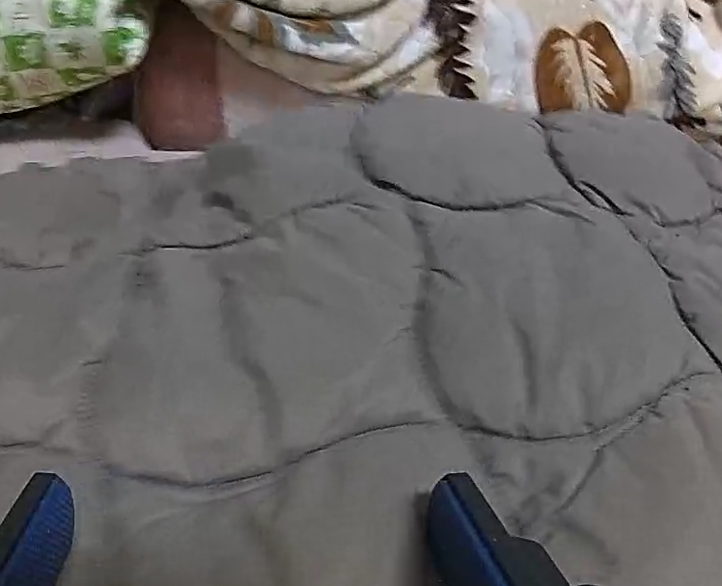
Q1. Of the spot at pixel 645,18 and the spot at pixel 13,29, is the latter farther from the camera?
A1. nope

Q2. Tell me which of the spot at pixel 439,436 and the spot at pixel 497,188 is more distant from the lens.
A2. the spot at pixel 497,188

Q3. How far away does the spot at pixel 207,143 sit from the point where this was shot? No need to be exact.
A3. about 584 mm

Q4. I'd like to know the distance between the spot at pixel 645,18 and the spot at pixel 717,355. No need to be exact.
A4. about 546 mm

